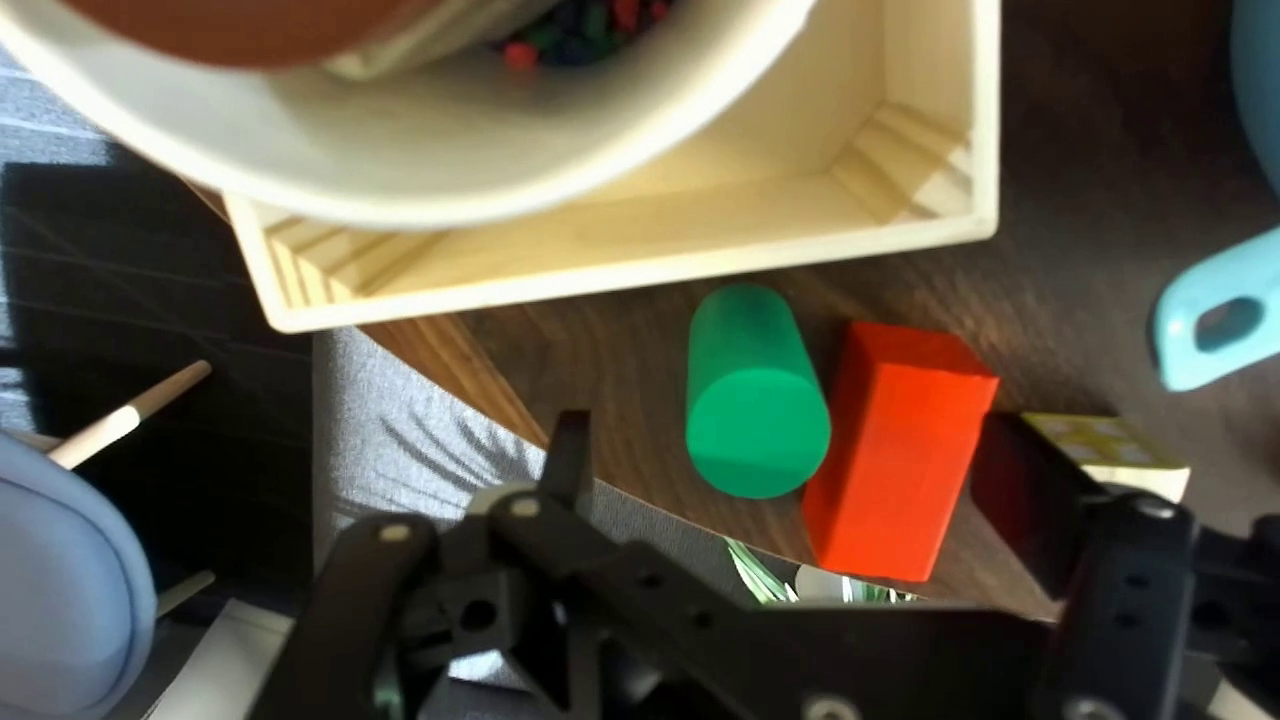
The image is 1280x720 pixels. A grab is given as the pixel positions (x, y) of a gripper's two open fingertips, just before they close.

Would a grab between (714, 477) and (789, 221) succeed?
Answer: No

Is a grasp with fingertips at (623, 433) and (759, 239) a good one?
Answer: No

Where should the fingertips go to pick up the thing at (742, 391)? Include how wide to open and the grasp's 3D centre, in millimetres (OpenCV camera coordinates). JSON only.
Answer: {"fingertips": [[639, 393], [853, 353]], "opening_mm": 50, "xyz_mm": [23, 2, 170]}

